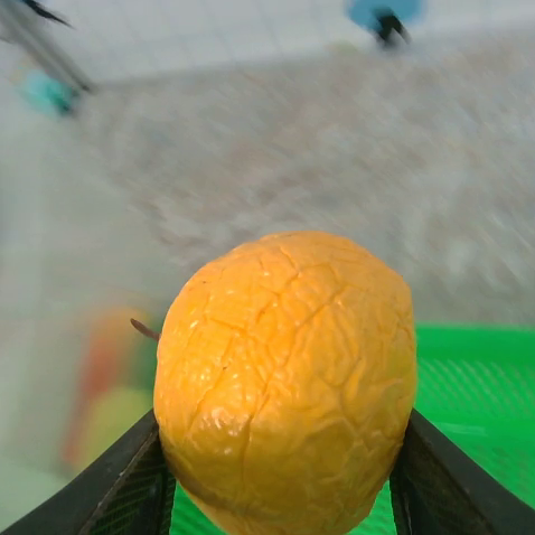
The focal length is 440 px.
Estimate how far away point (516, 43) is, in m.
0.440
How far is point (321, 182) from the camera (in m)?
0.452
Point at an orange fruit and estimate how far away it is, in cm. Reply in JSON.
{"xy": [287, 375], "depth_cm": 7.4}
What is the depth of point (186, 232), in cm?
49.7
